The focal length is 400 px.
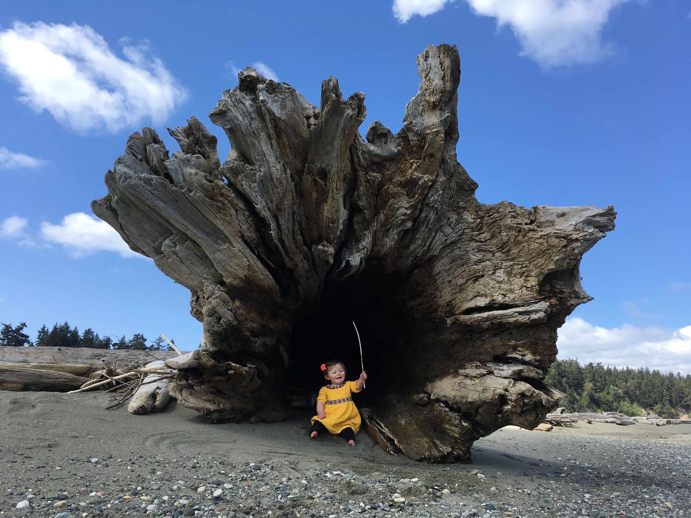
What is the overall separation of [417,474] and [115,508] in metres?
3.19

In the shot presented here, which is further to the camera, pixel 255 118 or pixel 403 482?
pixel 255 118

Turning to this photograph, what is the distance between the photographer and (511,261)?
6.08 metres

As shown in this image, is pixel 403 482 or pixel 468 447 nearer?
pixel 403 482

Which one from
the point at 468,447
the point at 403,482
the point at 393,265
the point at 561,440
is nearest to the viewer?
the point at 403,482

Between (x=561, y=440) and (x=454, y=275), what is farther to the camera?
(x=561, y=440)

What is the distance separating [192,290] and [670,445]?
1487cm

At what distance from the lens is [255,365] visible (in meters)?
6.13

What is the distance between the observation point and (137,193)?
19.0ft

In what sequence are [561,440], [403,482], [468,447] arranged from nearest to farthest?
[403,482] < [468,447] < [561,440]

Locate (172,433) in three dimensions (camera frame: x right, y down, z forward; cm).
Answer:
(-237, 238, 554)

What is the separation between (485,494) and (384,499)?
1.25m

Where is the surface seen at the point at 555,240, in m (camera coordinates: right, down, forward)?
(2.97, -0.27, 5.73)

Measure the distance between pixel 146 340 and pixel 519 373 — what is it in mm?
22387

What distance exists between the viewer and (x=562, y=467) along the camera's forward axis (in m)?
6.73

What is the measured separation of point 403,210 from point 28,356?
10.9 meters

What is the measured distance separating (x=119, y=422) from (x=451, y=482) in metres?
4.64

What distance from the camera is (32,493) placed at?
332 cm

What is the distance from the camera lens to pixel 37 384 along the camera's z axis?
7.49 meters

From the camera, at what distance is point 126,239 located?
661cm

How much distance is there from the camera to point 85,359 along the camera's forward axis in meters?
11.3

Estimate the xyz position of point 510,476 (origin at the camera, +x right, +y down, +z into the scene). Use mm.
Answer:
(2192, 2893, 5383)

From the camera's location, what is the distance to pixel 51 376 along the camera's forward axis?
7703 mm
